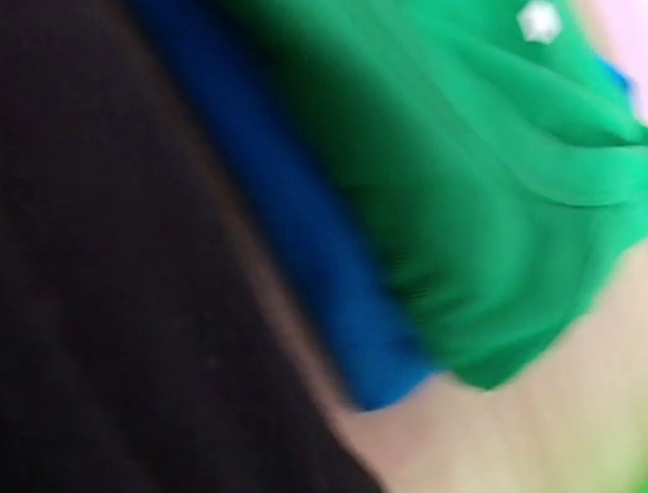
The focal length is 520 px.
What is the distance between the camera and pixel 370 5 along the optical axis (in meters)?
0.14

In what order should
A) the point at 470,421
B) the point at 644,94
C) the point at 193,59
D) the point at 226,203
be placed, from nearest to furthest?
the point at 193,59
the point at 226,203
the point at 470,421
the point at 644,94

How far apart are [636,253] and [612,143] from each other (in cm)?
12.6

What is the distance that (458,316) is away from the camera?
6.34 inches

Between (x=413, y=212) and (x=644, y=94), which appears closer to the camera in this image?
(x=413, y=212)

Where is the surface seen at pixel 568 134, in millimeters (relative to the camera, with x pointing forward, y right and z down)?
(175, 91, -44)

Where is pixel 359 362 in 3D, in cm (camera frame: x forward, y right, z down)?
(18.3, 1.3, 4.1)

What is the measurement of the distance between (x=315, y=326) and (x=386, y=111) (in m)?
0.09

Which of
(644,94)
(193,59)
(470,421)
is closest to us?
(193,59)

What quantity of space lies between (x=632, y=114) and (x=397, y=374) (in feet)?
0.53

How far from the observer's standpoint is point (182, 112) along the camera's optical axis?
0.17 meters

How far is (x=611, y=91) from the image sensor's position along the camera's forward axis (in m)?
0.19

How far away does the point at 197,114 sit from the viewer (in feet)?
0.53

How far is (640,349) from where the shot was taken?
11.19 inches

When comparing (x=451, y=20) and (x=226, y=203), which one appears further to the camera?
(x=226, y=203)

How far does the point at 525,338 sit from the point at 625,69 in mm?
223

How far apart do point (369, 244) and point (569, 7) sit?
0.448ft

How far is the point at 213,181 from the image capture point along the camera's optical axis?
0.581 ft

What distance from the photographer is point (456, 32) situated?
0.509 ft

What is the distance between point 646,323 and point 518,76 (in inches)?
8.55

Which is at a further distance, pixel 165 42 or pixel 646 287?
pixel 646 287

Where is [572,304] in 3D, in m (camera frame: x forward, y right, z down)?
(0.171, 0.089, 0.019)

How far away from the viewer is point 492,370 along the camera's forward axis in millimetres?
166
